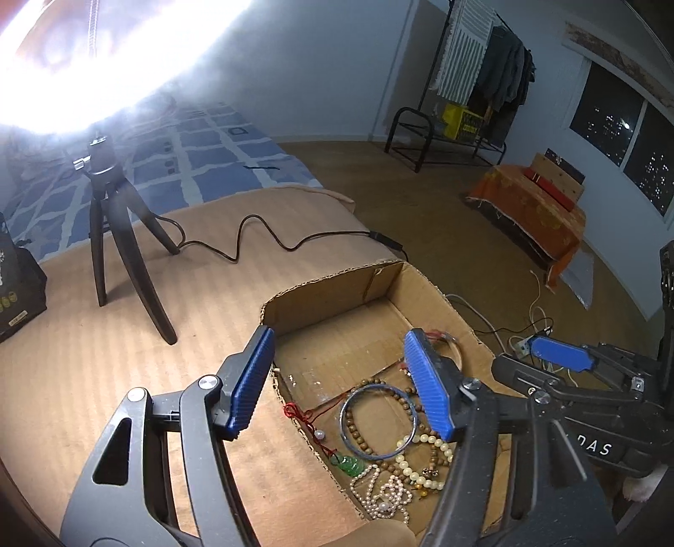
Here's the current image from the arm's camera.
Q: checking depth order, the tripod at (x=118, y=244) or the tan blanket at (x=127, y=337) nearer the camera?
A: The tripod
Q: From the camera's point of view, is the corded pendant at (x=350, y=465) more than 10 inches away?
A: No
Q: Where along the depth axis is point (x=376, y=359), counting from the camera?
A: 9.6 inches
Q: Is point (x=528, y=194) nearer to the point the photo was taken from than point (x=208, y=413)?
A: No
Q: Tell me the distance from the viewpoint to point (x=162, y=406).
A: 2.5 inches
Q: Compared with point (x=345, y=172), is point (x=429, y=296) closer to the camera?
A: Yes
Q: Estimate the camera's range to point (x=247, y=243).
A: 13.3 inches
